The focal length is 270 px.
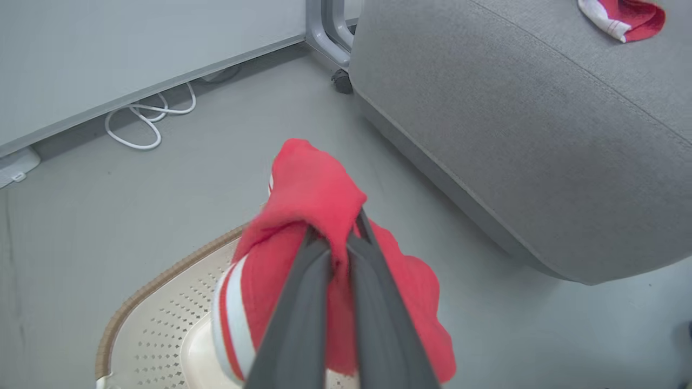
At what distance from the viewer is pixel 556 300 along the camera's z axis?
471 mm

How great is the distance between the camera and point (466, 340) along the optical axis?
1.382ft

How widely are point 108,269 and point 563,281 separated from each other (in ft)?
2.652

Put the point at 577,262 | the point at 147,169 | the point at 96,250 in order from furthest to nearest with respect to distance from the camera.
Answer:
the point at 147,169 > the point at 96,250 > the point at 577,262

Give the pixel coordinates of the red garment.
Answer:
(308, 183)

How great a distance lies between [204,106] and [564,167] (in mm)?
697

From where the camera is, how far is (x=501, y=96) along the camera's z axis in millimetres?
321

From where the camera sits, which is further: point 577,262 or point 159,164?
point 159,164

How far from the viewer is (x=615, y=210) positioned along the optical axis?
10.85 inches

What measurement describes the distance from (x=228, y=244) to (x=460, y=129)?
0.351 m

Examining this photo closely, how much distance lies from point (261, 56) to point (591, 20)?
2.365 ft

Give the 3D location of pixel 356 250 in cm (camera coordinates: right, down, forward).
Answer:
(0.3, 1.9, 8.0)

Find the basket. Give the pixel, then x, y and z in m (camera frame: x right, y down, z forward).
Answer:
[157,329], at (-0.227, 0.173, 0.307)

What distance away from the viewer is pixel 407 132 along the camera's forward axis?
1.564 ft

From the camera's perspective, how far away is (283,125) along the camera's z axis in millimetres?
624

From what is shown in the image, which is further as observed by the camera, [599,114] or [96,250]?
[96,250]

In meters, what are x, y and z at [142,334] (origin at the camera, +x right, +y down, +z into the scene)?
(-0.228, 0.167, 0.285)

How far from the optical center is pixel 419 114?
43.4 centimetres

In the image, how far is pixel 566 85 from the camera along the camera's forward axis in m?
0.275
